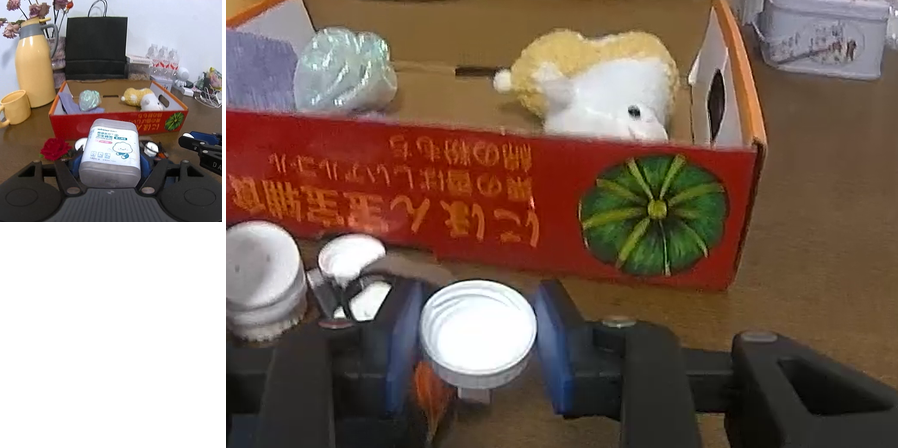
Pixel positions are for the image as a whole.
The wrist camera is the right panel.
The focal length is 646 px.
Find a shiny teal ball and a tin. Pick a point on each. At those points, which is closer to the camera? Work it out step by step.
Shiny teal ball: at (344, 70), depth ~ 39.7 cm
Tin: at (823, 35), depth ~ 46.0 cm
Depths: 39.7 < 46.0
Closer to the camera: shiny teal ball
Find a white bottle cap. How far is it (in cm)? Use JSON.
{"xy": [478, 332], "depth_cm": 11.8}
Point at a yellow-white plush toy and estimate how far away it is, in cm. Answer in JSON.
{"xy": [594, 83], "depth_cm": 32.6}
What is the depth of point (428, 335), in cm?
11.8
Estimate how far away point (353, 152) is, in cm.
27.1
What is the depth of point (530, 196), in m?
0.258
